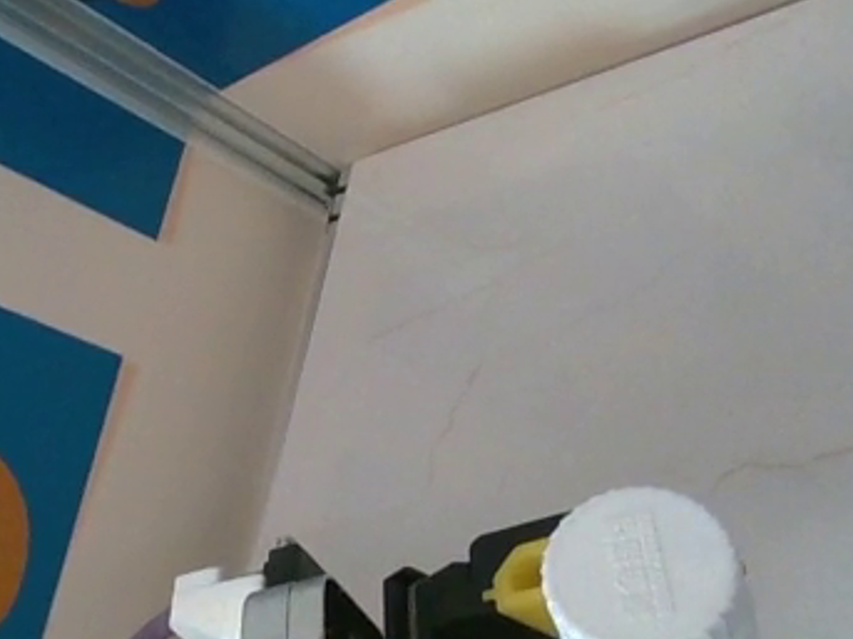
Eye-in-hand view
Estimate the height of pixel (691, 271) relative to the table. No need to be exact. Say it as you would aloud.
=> zero millimetres
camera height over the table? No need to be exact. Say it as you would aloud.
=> four hundred seventy-one millimetres
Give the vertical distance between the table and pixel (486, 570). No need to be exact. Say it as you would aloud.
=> two hundred sixty millimetres
